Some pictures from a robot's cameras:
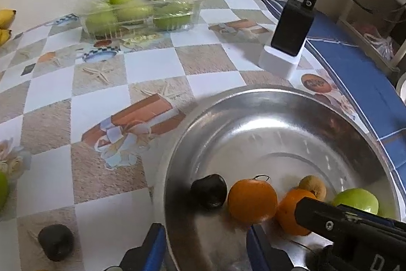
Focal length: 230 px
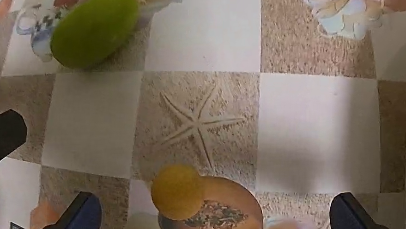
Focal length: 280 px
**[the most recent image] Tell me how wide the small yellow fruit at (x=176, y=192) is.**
It's about 2.4 centimeters across.

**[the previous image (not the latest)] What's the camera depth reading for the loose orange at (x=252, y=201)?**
About 15.8 centimeters from the camera.

